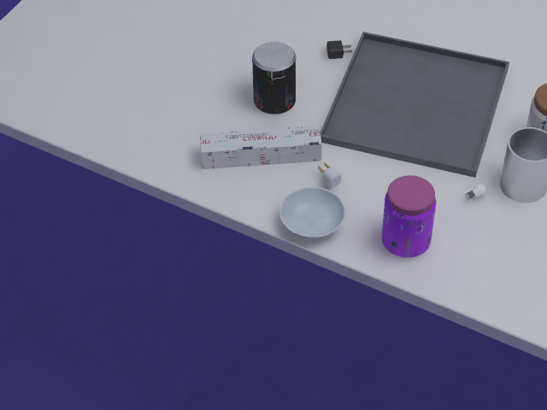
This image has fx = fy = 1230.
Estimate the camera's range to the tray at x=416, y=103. 2.15 metres
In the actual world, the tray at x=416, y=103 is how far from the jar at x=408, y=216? 0.36 metres
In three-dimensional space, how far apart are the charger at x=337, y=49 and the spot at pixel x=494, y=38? 0.30 metres
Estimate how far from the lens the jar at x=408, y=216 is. 1.85 metres
